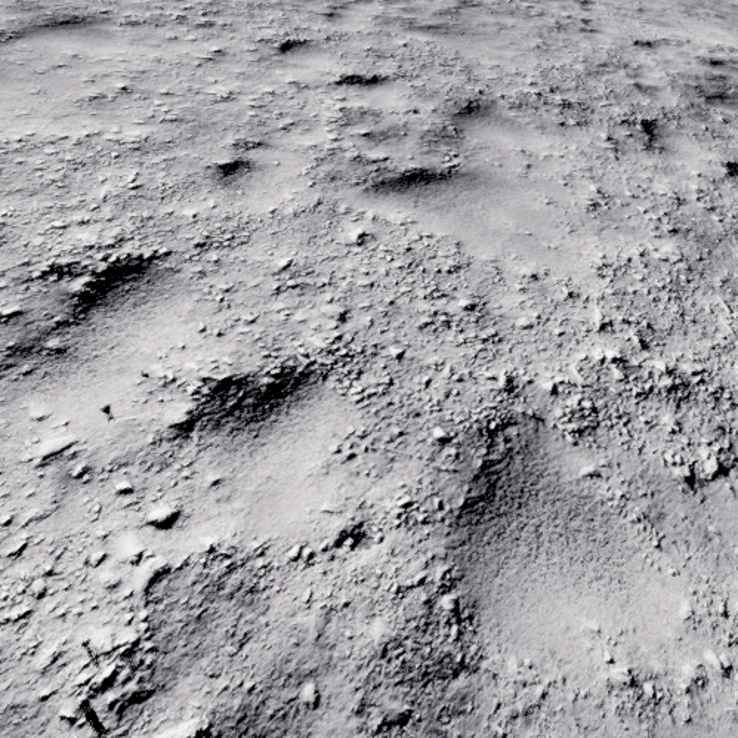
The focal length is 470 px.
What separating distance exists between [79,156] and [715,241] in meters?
4.86

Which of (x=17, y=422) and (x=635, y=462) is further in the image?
(x=635, y=462)

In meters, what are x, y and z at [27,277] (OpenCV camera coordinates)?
(-1.75, -0.47, 2.38)

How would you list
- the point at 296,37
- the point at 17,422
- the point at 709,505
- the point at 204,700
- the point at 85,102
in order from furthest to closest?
1. the point at 296,37
2. the point at 85,102
3. the point at 709,505
4. the point at 17,422
5. the point at 204,700

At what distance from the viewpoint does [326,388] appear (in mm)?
2247

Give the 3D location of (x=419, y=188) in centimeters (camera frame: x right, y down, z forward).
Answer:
(38, -137, 363)

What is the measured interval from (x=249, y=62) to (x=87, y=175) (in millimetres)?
2539

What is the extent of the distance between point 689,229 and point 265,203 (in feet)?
11.3

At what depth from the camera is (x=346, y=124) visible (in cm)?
414

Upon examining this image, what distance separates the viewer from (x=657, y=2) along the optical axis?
11751 mm

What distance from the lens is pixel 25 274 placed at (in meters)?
2.39

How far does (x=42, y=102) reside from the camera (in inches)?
140

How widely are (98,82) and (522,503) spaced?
4.58 m

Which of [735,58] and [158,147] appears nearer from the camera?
[158,147]

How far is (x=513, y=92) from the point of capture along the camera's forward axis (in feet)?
17.7

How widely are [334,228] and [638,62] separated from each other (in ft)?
22.1

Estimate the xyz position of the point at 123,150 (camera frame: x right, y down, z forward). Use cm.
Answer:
(-173, -154, 330)

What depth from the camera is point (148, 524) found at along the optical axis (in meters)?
1.70

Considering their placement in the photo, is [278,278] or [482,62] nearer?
[278,278]

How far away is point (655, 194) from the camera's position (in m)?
4.34

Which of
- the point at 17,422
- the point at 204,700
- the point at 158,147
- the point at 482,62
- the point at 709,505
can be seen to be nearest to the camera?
the point at 204,700

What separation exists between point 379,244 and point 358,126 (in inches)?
67.4

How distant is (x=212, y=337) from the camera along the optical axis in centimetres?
233
